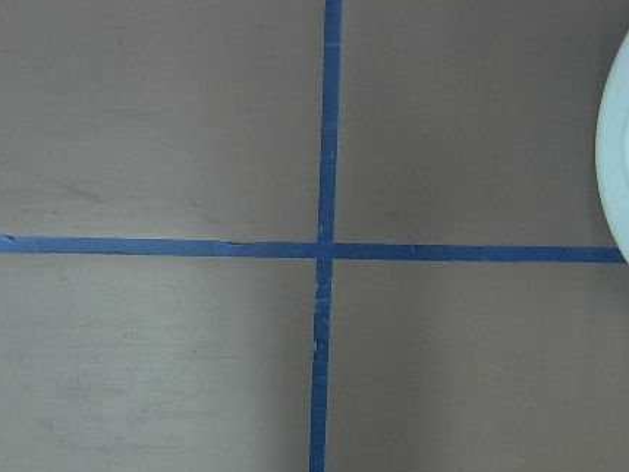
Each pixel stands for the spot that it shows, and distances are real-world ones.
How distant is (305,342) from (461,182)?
0.446 feet

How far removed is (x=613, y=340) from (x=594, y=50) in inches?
7.03

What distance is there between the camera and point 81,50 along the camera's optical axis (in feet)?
1.28

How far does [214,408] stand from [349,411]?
0.09 metres

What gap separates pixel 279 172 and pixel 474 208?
12.1 centimetres

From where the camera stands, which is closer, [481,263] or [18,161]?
[18,161]

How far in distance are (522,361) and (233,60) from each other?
25.6 centimetres

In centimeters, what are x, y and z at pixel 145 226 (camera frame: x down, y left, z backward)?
(-0.6, 10.1, -40.5)

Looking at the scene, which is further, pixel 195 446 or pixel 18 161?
pixel 195 446

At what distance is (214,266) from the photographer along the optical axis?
0.41 metres

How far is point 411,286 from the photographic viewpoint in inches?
16.56

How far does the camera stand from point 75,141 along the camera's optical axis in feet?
1.30

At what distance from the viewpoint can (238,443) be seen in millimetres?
424

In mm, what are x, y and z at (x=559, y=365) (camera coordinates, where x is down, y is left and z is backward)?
(82, -155, -433)

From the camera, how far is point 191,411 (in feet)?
1.38

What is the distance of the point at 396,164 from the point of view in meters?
0.41

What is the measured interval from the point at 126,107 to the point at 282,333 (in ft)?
0.54

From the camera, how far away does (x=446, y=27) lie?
405 millimetres

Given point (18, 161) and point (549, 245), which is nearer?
point (18, 161)

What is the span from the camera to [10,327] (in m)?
0.41

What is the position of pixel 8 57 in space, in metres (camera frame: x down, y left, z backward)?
(-0.103, 0.177, -0.388)
